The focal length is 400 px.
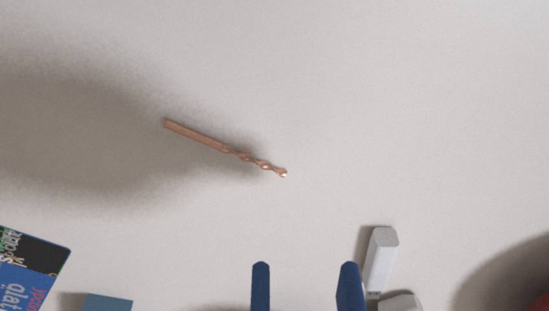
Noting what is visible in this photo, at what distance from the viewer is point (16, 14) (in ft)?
0.426

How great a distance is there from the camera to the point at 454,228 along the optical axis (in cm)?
19.9

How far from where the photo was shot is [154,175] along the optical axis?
0.176m

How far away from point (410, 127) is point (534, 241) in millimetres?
106

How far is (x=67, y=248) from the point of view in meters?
0.210

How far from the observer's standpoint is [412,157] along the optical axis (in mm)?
169

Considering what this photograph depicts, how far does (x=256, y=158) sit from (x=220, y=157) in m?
0.015

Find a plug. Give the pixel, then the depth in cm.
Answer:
(379, 261), 19.5 cm

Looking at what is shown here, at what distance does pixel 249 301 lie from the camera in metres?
0.245

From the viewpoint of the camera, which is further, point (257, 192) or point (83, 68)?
point (257, 192)

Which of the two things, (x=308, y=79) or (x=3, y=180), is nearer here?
(x=308, y=79)

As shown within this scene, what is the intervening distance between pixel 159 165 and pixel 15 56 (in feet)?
0.213

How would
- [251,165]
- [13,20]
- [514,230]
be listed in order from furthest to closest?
[514,230]
[251,165]
[13,20]

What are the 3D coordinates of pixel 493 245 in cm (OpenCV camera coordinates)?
(11.3, 4.6, 20.7)

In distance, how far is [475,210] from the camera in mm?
190

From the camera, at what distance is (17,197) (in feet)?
0.609

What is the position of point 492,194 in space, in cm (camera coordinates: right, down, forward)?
(9.9, 1.8, 18.3)

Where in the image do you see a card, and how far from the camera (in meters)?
(28,269), 0.222 meters

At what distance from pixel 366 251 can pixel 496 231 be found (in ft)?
0.211
